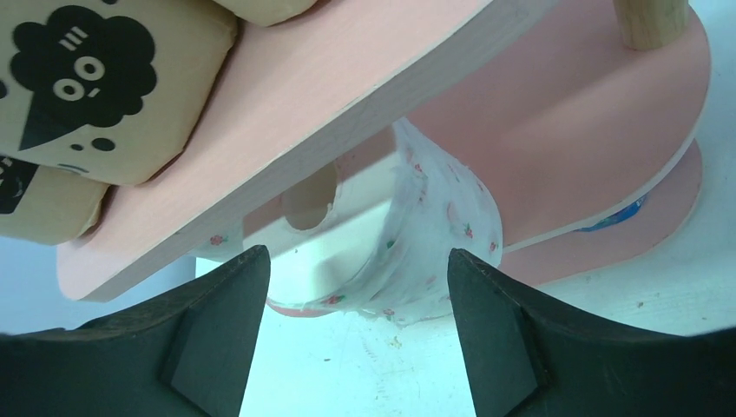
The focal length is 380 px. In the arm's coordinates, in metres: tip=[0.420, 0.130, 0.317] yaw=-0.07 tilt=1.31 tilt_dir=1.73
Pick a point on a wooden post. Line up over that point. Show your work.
Wooden post: at (653, 19)
Going straight down, the gripper lands at: (368, 257)
Gap right in the picture ≈ 0.117 m
Gap up in the picture ≈ 0.120 m
Picture right, in the arm's axes = (cos(yaw), sin(yaw)) = (cos(-0.07), sin(-0.07)) = (0.998, -0.070)
Picture up, in the arm's axes = (-sin(yaw), cos(yaw)) = (0.070, 0.998)
Move = gap right × picture right + gap up × picture up = 0.117 × (0.998, -0.070) + 0.120 × (0.070, 0.998) = (0.125, 0.112) m
Target = tip + move = (0.420, 0.130) + (0.125, 0.112) = (0.545, 0.242) m
Length of the move = √(0.125² + 0.112²) = 0.168 m
Lined up already (within 0.02 m)? 0.168 ≥ 0.02, so no
